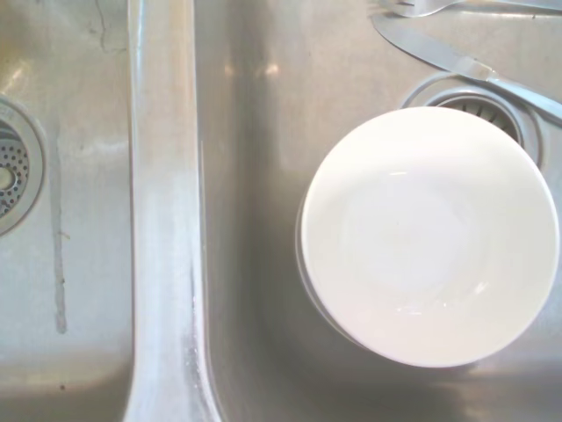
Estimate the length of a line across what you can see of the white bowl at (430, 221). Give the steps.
Real span ≈ 15.5 cm
Edge pixels: (429, 107), (429, 366)
Span in the image = 366 - 107 = 259 px
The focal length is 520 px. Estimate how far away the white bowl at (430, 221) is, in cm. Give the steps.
Distance from the camera = focal length · real span / span in the image = 520 · 15.5 / 259 = 31.1 cm
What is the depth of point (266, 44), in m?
0.443
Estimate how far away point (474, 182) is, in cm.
33.2
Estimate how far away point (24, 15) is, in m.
0.448
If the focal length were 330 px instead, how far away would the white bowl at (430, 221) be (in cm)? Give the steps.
Distance from the camera = focal length · real span / span in the image = 330 · 15.5 / 259 = 19.7 cm
